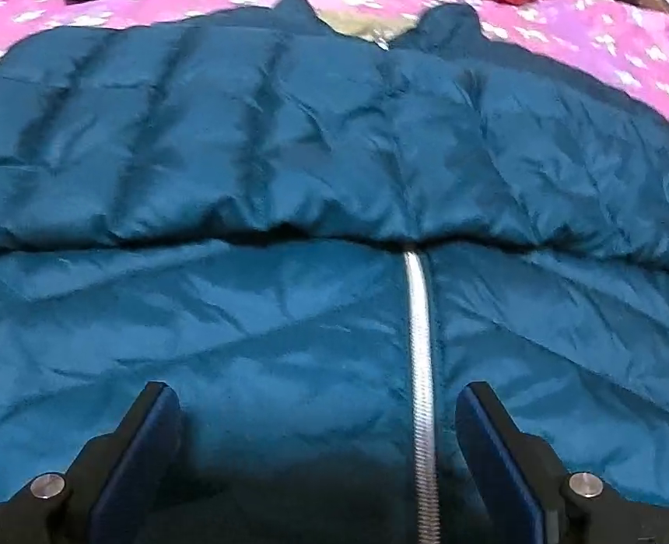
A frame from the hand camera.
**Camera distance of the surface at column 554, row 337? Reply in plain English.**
17.7 cm, roughly.

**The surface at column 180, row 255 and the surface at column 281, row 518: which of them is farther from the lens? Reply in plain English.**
The surface at column 180, row 255 is further away.

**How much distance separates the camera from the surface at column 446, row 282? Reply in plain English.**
Its depth is about 19.4 cm.

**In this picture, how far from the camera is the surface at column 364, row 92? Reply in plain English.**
Close to 24.4 cm.

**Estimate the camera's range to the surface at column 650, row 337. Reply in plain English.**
Looks like 17.7 cm.

